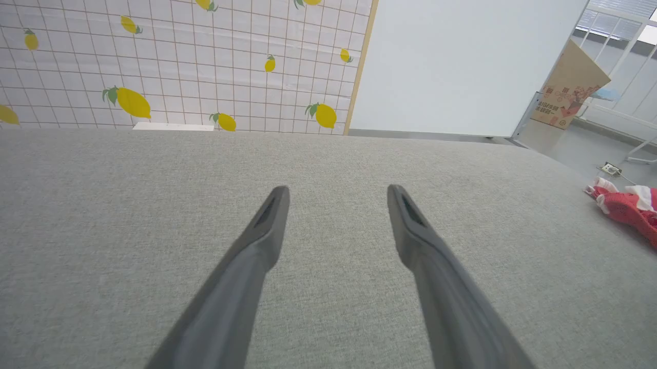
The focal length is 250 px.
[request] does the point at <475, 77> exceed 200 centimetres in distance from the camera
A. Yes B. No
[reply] B. No
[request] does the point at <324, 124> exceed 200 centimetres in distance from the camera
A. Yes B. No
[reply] B. No
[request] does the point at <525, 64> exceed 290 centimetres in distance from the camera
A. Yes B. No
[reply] B. No
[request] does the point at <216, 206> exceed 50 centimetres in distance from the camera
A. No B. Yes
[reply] A. No
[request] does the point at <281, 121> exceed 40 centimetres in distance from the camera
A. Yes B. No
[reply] A. Yes
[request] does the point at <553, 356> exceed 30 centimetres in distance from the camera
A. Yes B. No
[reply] B. No
